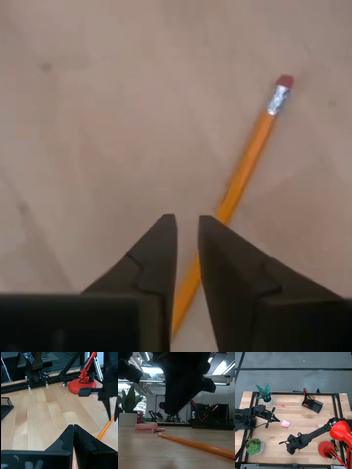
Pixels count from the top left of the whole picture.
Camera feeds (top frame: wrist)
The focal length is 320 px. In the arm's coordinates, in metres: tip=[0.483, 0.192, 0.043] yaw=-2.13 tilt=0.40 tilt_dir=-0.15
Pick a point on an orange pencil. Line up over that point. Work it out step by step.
Orange pencil: at (244, 166)
Going straight down, the gripper lands at: (193, 212)
Gap right in the picture ≈ 0.025 m
Gap up in the picture ≈ 0.023 m
Picture right, in the arm's axes = (cos(yaw), sin(yaw)) = (cos(-2.13), sin(-2.13)) = (-0.531, -0.848)
Picture up, in the arm's axes = (-sin(yaw), cos(yaw)) = (0.848, -0.531)
Move = gap right * picture right + gap up * picture up = 0.025 * (-0.531, -0.848) + 0.023 * (0.848, -0.531) = (0.006, -0.033) m
New position = tip + move = (0.483, 0.192) + (0.006, -0.033) = (0.489, 0.159) m
Distance to move = sqrt(0.006^2 + (-0.033)^2) = 0.034 m
Lined up before the move (within 0.02 m)? 0.034 >= 0.02, so no
